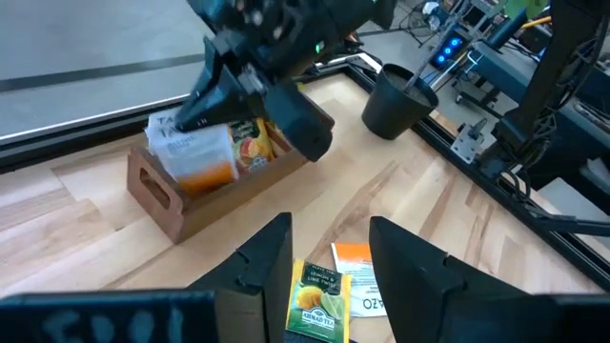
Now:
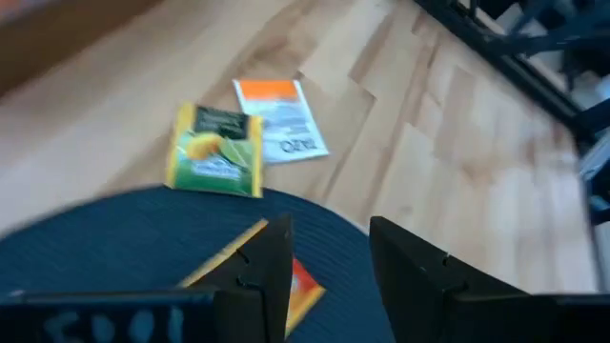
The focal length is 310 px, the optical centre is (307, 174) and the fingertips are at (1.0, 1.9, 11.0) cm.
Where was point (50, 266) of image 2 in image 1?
out of view
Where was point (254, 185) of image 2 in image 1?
[345, 336]
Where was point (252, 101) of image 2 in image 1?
[342, 261]
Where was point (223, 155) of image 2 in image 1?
[323, 307]
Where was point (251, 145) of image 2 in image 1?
[342, 299]
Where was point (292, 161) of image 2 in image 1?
[370, 317]
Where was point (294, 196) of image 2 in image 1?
out of view
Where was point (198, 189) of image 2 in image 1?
[303, 333]
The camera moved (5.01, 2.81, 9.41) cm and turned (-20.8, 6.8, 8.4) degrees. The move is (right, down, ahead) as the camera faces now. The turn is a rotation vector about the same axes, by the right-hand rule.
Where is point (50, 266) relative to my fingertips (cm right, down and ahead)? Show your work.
In image 1: out of view, so can't triangulate
Estimated depth: about 16.2 cm
Right of the camera: about -13.7 cm
Down from the camera: about 4.9 cm
Offset = (right, down, depth) - fingertips = (-13.7, 4.9, 16.2) - (1.0, 1.9, 11.0) = (-14.7, 3.0, 5.2) cm
Between the fingers? no
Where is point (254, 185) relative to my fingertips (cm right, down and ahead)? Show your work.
In image 1: (345, 336)
Lens distortion: small
Without the rotation = (345, 336) rotated by (20.8, -6.8, -8.4) degrees = (319, 207)
Disparity in x = 319 - 254 = 65 px
Pixels from centre = 319 - 307 = 12 px
Depth = (focal length * move right - pixels from centre * move ahead) / disparity = (310 * 5.01 - 12 * 9.41) / 65 = (1553.1 - 112.92) / 65 = 1440.18 / 65 = 22.2 cm
Right of the camera = (x - centre x) * depth / focal length = (254 - 307) * 22.2 / 310 = -3.8 cm
Down from the camera = (y - centre y) * depth / focal length = (185 - 174) * 22.2 / 310 = 0.8 cm
Offset = (right, down, depth) - fingertips = (-3.8, 0.8, 22.2) - (1.0, 1.9, 11.0) = (-4.8, -1.1, 11.2) cm
Between the fingers? no
